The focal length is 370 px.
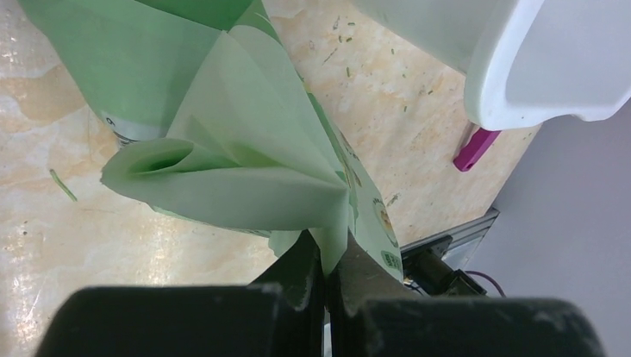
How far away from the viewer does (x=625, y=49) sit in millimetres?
330

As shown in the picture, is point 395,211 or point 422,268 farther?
point 422,268

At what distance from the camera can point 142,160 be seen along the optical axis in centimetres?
11.9

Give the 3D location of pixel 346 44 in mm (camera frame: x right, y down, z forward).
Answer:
(25, -107, 294)

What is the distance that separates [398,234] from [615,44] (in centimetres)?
36.1

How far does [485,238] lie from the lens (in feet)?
2.95

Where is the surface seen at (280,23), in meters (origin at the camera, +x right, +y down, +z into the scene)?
(-0.023, -0.104, 0.249)

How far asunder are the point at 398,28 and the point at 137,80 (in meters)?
0.15

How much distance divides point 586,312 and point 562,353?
94.4 cm

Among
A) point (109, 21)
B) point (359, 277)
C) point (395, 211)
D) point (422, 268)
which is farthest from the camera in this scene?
point (422, 268)

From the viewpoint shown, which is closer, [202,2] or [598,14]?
[202,2]

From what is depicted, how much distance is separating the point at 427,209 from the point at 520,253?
1.311ft

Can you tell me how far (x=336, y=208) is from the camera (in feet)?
0.36

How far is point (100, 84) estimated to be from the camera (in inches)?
7.02

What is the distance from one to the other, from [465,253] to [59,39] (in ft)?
2.92

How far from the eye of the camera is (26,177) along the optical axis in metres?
0.21

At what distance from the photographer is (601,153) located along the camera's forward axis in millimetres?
702

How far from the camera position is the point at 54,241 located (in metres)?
0.24

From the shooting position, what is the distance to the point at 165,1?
17.2 centimetres

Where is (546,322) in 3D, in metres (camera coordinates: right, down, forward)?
(0.020, 0.012, 0.031)

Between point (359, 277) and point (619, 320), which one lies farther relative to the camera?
point (619, 320)

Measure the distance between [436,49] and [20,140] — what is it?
0.23 meters

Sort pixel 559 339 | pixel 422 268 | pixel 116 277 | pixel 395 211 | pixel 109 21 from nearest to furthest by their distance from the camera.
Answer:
1. pixel 559 339
2. pixel 109 21
3. pixel 116 277
4. pixel 395 211
5. pixel 422 268
